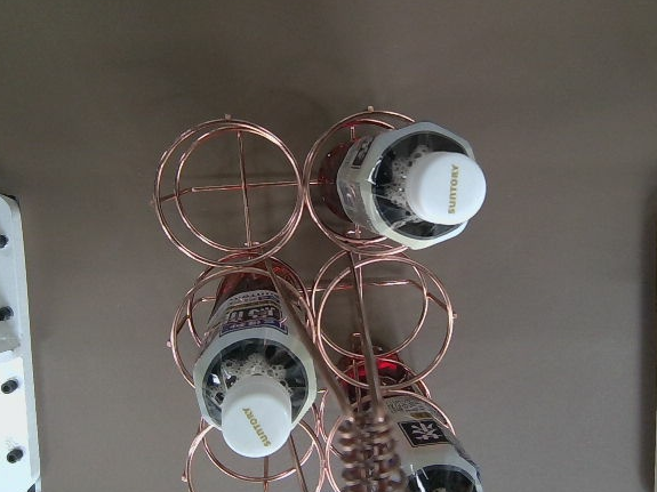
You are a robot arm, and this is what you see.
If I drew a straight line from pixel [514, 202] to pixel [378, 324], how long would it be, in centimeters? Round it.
approximately 15 centimeters

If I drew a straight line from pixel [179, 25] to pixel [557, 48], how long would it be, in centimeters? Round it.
approximately 30 centimeters

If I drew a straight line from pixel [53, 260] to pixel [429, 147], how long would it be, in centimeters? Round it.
approximately 34 centimeters

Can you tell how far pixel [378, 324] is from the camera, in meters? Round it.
approximately 0.45 meters

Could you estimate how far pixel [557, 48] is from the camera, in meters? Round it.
approximately 0.43 meters

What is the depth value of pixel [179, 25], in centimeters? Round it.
approximately 43 centimeters

